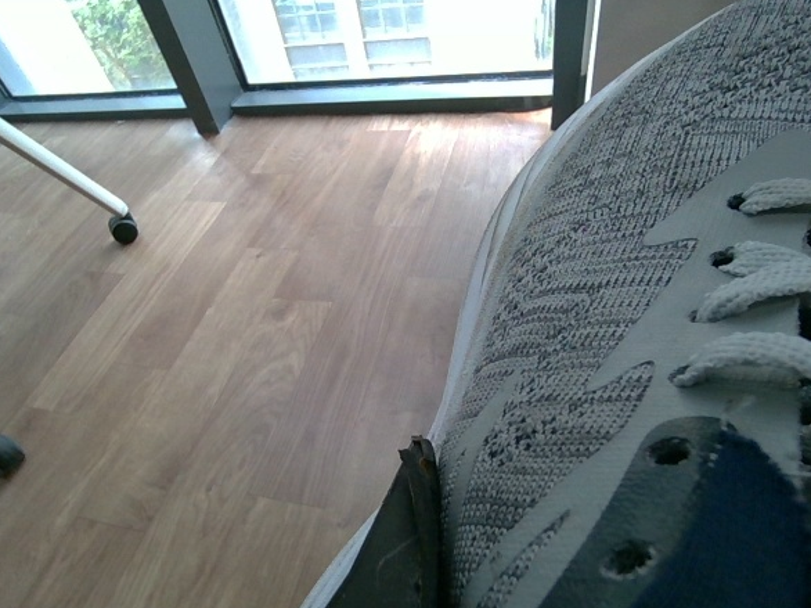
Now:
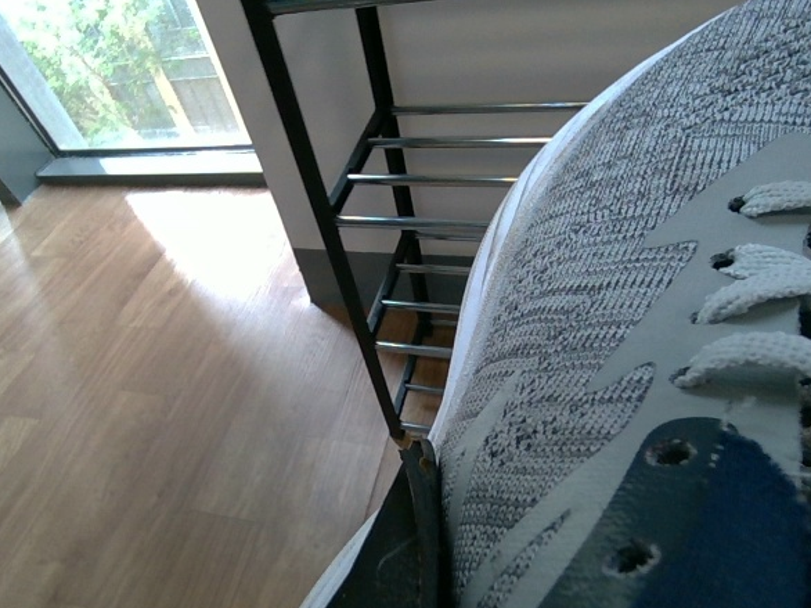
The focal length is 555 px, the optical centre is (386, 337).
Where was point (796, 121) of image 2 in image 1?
moved
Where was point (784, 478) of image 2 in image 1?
on the gripper
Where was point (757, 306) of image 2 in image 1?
on the gripper
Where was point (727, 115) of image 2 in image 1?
moved
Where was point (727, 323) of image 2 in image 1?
on the gripper
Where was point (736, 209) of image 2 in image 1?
on the gripper
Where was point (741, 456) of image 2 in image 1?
on the gripper
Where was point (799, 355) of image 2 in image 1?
on the gripper
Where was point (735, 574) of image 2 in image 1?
on the gripper
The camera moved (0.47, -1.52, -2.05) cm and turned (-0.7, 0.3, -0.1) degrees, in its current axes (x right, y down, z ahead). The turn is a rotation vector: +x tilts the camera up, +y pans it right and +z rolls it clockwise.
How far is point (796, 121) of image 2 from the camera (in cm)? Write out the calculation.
Match in image 1: it moved, so can't triangulate
Estimated depth: about 9.9 cm
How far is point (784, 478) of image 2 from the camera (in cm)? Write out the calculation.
Match in image 1: it moves with the camera, so can't triangulate
Estimated depth: about 6.0 cm
